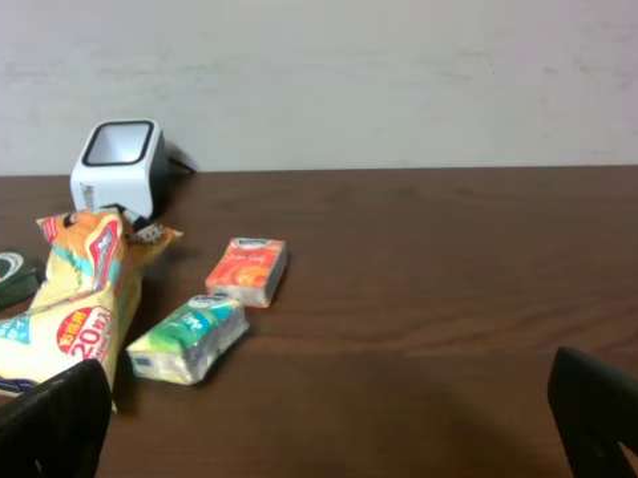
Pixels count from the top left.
fingertips → the snack bag seen at (3, 356) (cm): 25.6
